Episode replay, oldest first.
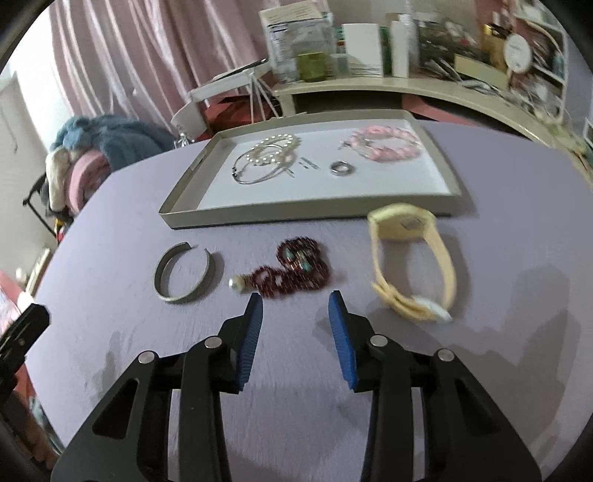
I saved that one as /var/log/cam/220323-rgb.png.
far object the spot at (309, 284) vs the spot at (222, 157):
the spot at (222, 157)
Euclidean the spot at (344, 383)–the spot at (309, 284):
7cm
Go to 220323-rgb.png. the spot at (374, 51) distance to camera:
47cm
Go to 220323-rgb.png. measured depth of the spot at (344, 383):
12cm
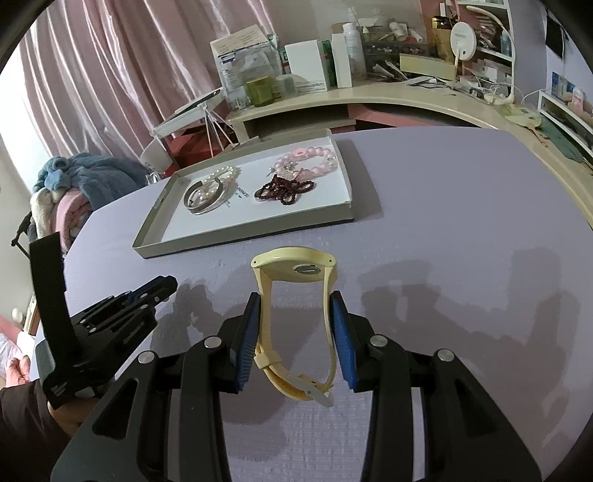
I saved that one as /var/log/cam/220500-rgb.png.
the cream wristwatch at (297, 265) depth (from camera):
13cm
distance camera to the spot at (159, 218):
33cm
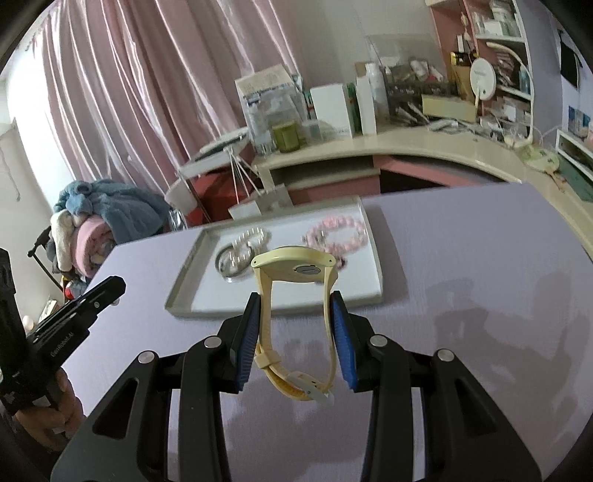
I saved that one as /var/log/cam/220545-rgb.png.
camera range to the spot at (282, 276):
14cm
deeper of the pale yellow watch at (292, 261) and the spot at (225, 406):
the spot at (225, 406)
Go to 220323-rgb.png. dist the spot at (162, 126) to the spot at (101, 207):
87cm
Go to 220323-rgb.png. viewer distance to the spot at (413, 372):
6cm
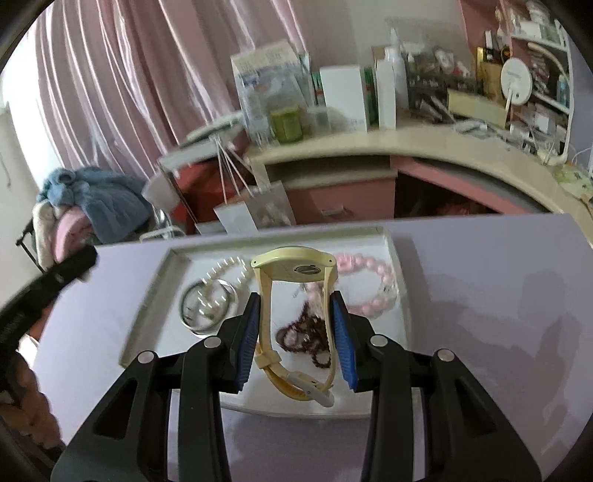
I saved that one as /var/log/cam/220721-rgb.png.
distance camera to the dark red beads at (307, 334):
19cm
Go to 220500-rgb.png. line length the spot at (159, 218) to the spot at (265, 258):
29cm
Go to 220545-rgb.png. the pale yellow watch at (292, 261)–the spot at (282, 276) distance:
2cm
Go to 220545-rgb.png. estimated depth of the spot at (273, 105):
65cm
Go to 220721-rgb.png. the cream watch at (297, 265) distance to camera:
13cm
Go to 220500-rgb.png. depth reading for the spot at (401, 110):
54cm
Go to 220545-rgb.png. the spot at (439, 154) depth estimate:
50cm
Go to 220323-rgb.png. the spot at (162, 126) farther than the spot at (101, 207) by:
61cm
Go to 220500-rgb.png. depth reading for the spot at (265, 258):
13cm
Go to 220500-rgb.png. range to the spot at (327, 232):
23cm
